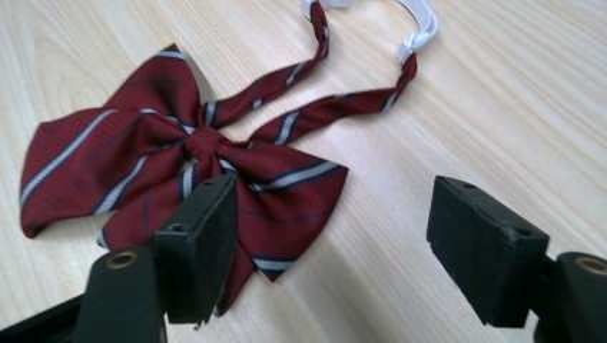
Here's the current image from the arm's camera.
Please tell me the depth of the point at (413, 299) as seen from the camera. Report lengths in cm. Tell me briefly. The point at (413, 299) sits about 12.7 centimeters away.
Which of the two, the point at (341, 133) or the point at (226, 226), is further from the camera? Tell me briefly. The point at (341, 133), it's more distant.
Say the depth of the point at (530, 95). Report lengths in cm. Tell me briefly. Maybe 15.8 centimeters.
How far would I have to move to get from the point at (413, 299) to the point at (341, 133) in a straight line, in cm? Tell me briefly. 8.1 centimeters or so.
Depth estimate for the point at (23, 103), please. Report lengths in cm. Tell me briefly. 17.1 centimeters or so.
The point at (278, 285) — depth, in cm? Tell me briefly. Close to 13.1 centimeters.
